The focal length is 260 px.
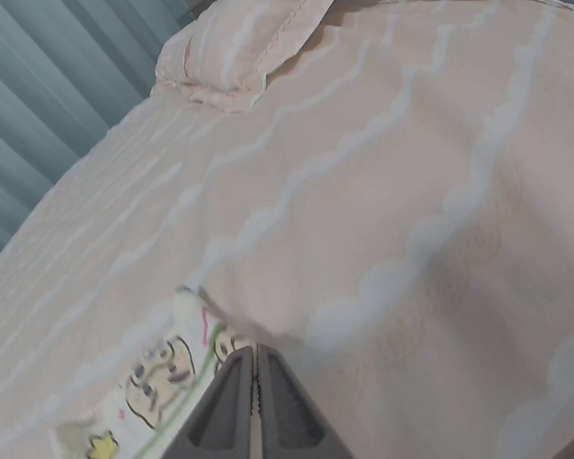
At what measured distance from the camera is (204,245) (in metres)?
0.159

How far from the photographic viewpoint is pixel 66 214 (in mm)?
377

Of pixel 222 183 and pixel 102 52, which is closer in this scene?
pixel 222 183

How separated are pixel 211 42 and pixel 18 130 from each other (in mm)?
1136

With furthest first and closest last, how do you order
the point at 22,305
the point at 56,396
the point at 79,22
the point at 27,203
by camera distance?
the point at 27,203 → the point at 79,22 → the point at 22,305 → the point at 56,396

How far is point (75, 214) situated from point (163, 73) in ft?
1.609

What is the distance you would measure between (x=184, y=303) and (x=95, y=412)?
0.329 feet

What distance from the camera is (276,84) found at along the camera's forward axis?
10.36 inches

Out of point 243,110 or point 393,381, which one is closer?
point 393,381

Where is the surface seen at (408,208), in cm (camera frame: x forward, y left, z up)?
(11.8, -5.8, 1.0)

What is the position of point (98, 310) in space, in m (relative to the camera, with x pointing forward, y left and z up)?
(0.170, 0.151, -0.068)

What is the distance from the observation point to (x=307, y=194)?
0.489 ft

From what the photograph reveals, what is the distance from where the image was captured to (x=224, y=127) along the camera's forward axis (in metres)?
0.249

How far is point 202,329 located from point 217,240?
59 mm

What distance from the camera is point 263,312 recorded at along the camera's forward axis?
11.7 cm

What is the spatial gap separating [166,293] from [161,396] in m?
0.063

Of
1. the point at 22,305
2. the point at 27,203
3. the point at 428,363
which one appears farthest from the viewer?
the point at 27,203

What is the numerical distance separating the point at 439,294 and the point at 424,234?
0.028 meters

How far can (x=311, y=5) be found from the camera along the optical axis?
0.904 feet

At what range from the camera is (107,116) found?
92.0 centimetres

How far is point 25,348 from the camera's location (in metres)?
0.187

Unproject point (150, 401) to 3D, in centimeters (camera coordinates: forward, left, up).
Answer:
(10.8, 6.8, -9.2)
